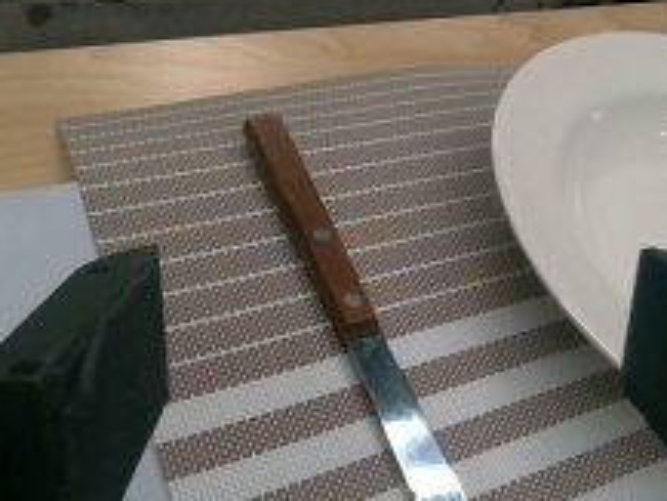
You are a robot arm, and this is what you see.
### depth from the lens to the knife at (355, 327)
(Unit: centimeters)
21.7 centimetres.

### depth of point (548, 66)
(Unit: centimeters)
28.3 centimetres.

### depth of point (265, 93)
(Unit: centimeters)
31.2 centimetres.

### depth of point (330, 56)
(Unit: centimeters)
35.2 centimetres.

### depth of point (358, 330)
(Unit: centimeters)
21.8 centimetres.

